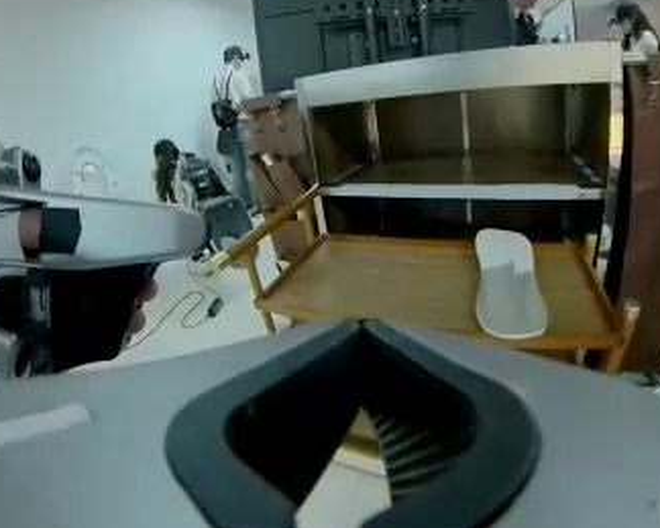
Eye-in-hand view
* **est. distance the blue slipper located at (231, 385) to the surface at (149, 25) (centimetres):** not in view
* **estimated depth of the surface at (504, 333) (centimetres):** 43.8
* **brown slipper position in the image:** not found
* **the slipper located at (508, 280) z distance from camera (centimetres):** 48.6
